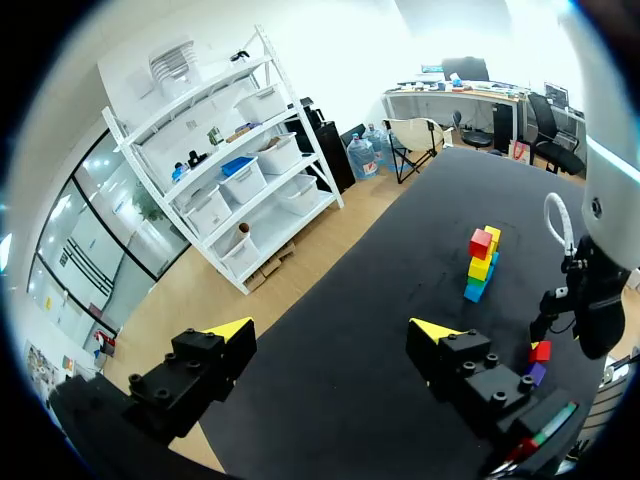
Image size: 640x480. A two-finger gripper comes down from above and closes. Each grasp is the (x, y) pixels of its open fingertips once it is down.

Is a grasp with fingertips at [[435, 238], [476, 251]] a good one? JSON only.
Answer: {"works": false, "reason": "finger_hits_object"}

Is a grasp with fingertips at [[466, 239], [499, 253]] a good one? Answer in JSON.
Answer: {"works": true}

